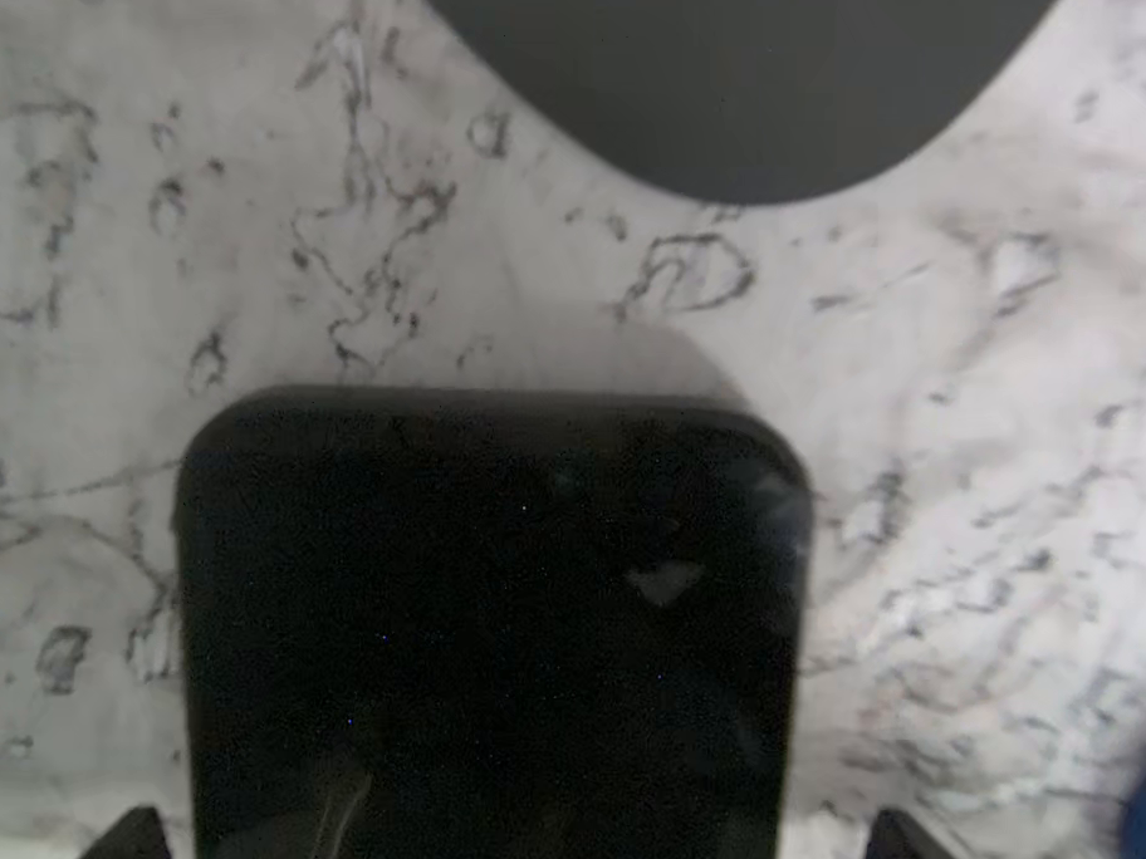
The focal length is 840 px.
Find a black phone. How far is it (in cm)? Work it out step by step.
Position in the image: (495, 590)
Edge pixels: (191, 751), (785, 751)
Span in the image = 785 − 191 = 594 px
Real span ≈ 7.0 cm
Distance from the camera = focal length × real span / span in the image = 840 × 7.0 / 594 = 9.9 cm
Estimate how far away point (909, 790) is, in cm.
10.7
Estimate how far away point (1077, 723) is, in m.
0.106
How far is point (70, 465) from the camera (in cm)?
9.6
